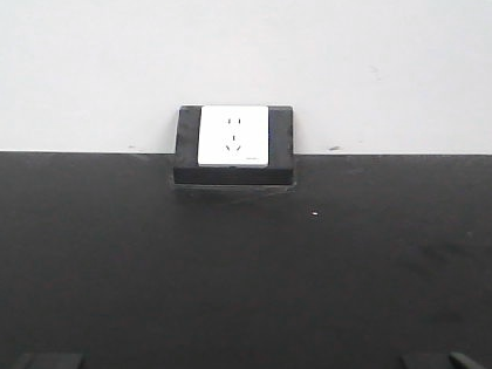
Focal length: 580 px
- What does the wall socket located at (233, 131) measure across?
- 86 mm.
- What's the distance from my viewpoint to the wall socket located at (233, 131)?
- 720 mm.
